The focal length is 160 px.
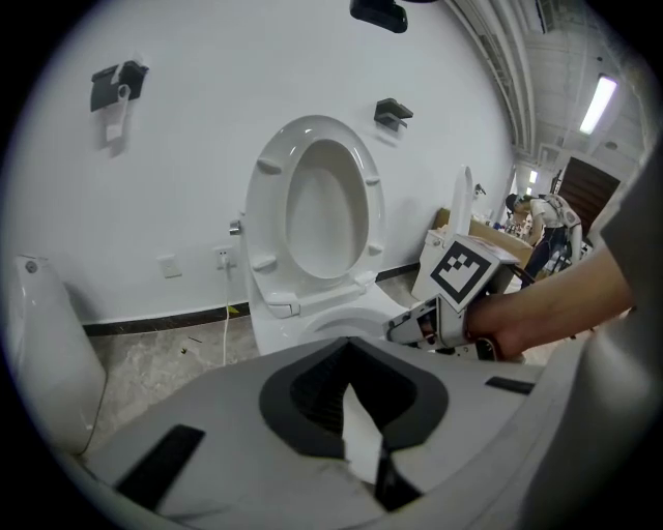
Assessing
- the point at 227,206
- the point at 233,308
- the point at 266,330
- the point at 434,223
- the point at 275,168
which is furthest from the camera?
the point at 434,223

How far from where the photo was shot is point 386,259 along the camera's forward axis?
44.76 inches

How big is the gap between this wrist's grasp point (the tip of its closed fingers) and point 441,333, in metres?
0.112

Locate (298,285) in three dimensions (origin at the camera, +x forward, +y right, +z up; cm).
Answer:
(34.0, -9.6, -5.5)

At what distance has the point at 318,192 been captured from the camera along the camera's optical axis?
13.88 inches

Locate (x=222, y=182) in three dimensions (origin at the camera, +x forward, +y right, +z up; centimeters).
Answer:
(43.2, -41.5, 27.2)

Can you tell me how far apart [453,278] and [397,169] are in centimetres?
84.7

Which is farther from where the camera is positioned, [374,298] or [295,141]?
[374,298]

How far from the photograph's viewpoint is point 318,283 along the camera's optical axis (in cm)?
35.4

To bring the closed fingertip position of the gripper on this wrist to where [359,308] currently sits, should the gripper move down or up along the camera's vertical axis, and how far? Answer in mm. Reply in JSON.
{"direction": "down", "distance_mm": 79}

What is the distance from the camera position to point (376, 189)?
1.266ft

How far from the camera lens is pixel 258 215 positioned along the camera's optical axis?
256mm

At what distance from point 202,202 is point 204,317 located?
0.553 m

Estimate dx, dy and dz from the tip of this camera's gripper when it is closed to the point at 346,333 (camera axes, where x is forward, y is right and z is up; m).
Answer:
(0.348, 0.007, -0.174)

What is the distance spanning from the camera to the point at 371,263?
17.48 inches

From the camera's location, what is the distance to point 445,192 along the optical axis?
112.1 cm

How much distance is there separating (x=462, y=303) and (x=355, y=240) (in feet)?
1.021

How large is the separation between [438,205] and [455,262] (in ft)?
4.306

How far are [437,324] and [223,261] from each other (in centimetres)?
72.1

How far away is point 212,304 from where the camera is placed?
0.618 metres

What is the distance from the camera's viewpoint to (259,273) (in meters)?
0.282

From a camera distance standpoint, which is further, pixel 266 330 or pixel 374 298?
pixel 374 298

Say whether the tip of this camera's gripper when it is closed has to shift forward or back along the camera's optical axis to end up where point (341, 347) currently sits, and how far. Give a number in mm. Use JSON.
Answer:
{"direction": "back", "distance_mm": 20}

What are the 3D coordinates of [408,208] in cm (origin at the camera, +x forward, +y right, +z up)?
(98.3, 45.3, 35.3)

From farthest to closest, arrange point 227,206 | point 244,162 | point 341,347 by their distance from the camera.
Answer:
1. point 227,206
2. point 244,162
3. point 341,347

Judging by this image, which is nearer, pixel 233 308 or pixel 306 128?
pixel 306 128

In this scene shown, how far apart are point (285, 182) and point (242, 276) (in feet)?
1.826
